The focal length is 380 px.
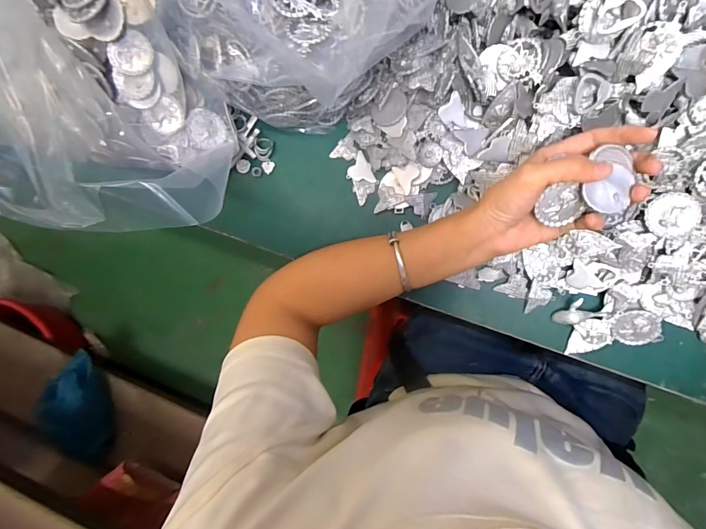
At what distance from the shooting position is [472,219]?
314 millimetres

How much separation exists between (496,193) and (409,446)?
198 millimetres

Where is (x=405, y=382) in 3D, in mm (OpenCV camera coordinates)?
(68, 152, 492)

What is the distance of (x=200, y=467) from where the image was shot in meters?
0.23

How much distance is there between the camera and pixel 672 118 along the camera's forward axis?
30.6 centimetres

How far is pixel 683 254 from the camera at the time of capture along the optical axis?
0.32 metres

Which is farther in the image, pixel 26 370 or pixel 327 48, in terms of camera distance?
pixel 26 370

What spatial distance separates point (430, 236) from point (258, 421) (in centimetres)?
19.9

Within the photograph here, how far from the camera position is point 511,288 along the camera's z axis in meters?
0.38

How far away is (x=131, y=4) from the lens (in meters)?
0.32

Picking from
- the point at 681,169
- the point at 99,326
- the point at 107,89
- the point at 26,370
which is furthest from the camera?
the point at 99,326

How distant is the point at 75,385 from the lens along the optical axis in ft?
3.02

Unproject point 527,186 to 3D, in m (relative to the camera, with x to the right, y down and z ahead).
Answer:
(0.129, -0.057, 0.282)

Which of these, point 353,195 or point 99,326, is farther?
point 99,326

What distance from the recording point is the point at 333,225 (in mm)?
428

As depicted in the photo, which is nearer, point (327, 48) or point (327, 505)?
point (327, 505)

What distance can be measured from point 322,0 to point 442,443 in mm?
332

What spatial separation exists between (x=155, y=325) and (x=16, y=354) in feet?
1.16

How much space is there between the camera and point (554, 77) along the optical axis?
1.053ft

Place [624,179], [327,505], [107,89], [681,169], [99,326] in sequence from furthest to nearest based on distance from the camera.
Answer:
[99,326], [107,89], [681,169], [624,179], [327,505]

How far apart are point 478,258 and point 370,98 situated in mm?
192

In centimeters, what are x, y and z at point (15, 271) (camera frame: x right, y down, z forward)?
(-104.8, 2.0, 118.9)

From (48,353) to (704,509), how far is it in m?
1.84
